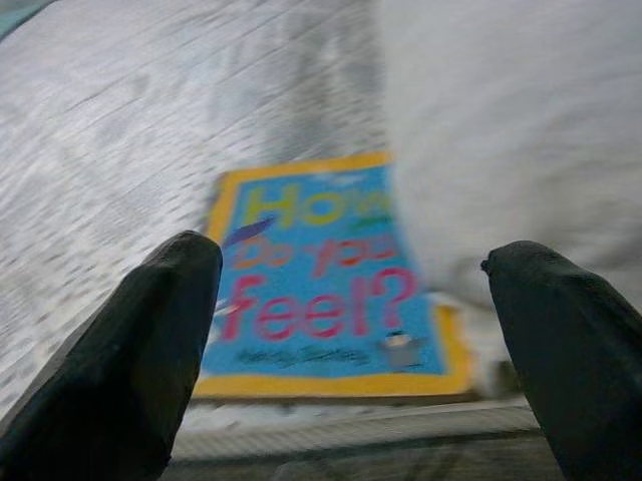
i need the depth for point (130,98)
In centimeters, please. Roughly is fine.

Close to 43cm.

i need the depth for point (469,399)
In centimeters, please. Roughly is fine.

Close to 15cm.

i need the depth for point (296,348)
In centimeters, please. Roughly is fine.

Close to 17cm.

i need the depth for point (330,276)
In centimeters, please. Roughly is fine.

Close to 19cm.

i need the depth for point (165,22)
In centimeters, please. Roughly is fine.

Close to 59cm.

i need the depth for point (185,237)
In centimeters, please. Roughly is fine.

Close to 10cm.

